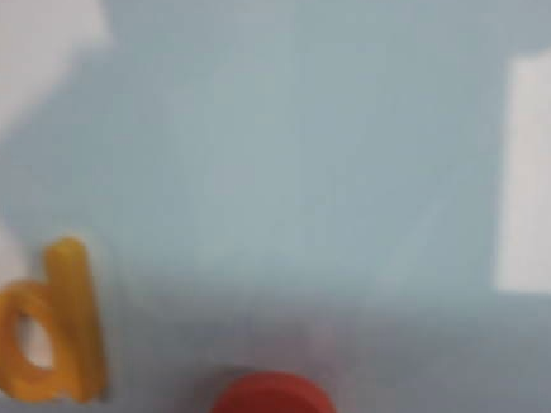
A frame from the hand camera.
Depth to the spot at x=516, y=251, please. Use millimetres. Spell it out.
One hundred three millimetres.
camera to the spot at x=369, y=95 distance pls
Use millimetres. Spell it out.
One hundred two millimetres.
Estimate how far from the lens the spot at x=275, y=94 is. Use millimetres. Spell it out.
One hundred four millimetres.
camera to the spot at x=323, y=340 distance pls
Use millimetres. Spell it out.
One hundred twelve millimetres.
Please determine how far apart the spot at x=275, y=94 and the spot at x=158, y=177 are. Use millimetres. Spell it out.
Twenty-seven millimetres.
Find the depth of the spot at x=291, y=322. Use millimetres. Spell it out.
One hundred thirteen millimetres.
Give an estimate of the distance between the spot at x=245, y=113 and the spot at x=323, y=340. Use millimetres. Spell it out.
Forty-six millimetres.
